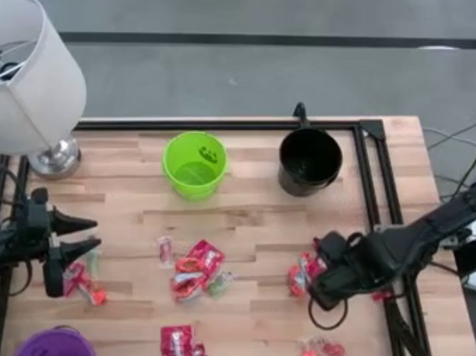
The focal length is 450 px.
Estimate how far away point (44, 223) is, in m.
0.672
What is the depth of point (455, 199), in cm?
69.3
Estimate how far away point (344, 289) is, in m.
0.764
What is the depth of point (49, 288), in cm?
67.5
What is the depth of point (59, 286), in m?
0.680
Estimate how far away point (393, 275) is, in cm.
71.8
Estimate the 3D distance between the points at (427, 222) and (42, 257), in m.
0.616
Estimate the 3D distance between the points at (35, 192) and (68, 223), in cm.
7.7
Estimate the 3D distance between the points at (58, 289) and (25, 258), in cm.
7.7
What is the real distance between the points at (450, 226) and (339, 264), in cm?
18.5
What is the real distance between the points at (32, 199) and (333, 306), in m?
0.589
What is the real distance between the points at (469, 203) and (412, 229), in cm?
8.9
